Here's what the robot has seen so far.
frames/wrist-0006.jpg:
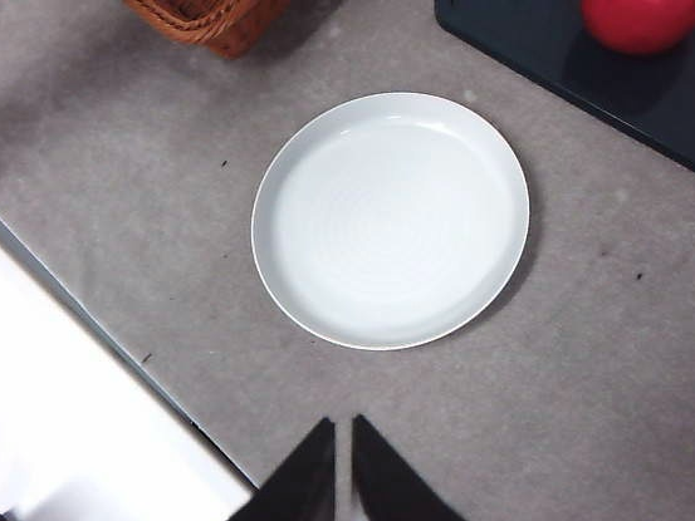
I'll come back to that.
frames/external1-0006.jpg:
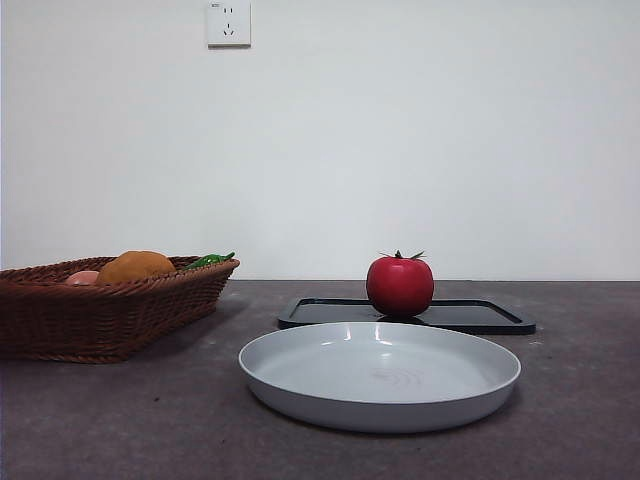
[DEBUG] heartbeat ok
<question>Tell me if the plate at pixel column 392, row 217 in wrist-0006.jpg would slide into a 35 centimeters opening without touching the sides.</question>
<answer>Yes</answer>
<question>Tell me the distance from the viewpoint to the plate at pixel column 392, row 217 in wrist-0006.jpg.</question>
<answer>Maybe 39.3 centimeters.</answer>
